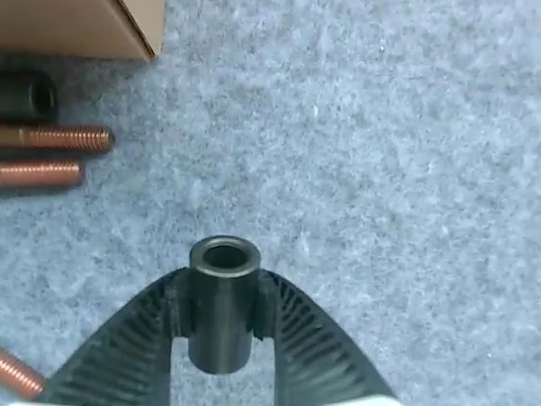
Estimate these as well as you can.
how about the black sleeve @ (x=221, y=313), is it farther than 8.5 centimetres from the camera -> Yes
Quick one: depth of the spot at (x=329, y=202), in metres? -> 0.160 metres
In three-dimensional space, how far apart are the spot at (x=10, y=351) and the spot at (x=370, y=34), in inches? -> 7.1 inches
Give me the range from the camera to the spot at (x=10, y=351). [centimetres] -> 16.2 centimetres
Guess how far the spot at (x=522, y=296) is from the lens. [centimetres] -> 15.4 centimetres
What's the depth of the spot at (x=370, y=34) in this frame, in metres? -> 0.164 metres
